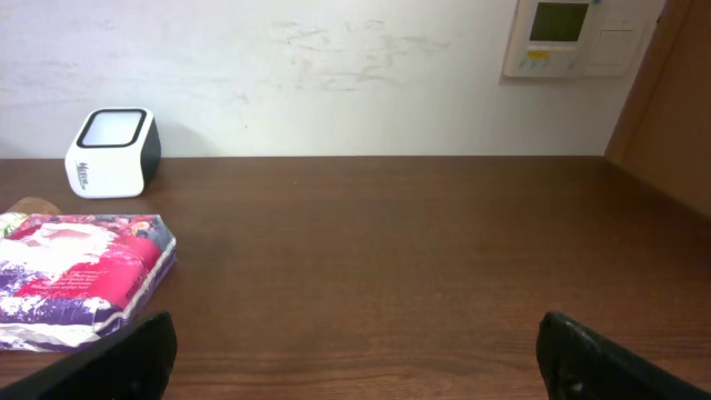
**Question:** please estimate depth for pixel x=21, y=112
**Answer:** Around 54.5 cm.

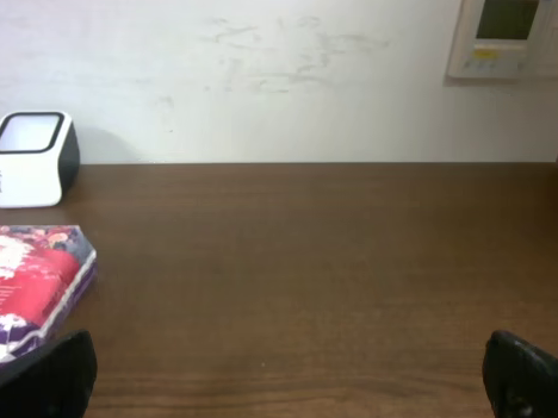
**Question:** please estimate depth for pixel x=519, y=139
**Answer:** Around 65.9 cm.

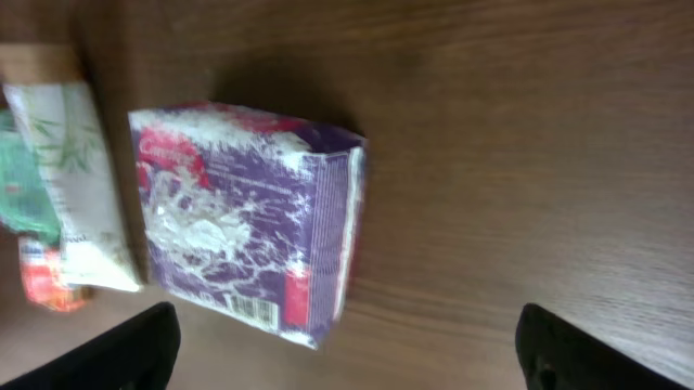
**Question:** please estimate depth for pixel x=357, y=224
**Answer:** Around 22.0 cm.

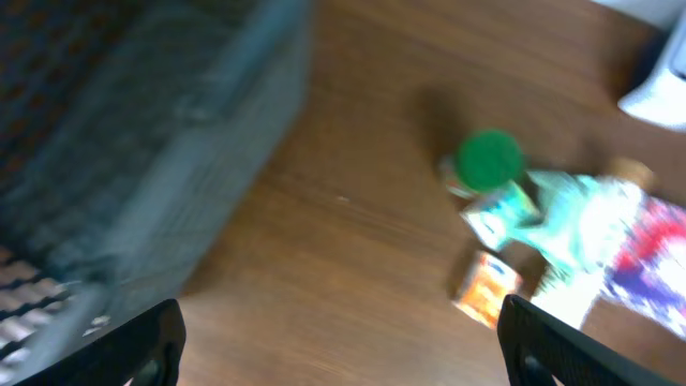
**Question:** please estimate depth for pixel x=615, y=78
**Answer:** Around 47.5 cm.

